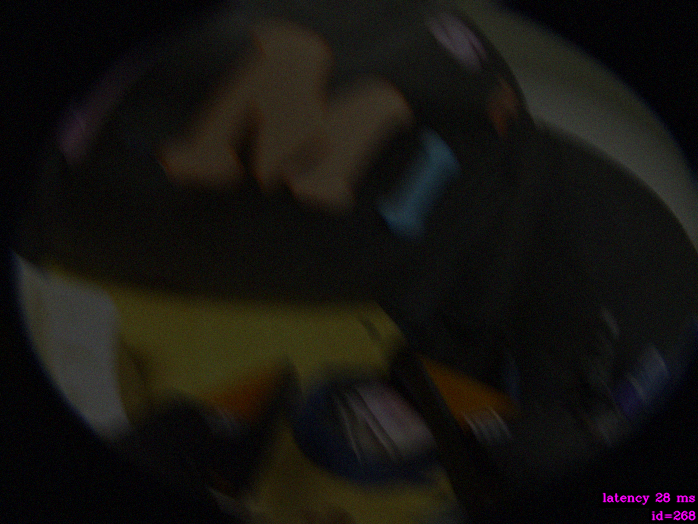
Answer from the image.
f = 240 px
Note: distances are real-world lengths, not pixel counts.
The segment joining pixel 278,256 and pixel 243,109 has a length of 22.1 cm.
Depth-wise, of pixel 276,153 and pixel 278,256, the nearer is pixel 276,153.
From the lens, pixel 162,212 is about 21.3 cm away.
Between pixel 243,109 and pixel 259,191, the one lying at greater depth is pixel 259,191.
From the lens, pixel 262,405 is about 8.4 cm away.
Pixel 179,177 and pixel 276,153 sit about 11.4 cm from each other.
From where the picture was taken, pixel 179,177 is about 19.1 cm away.
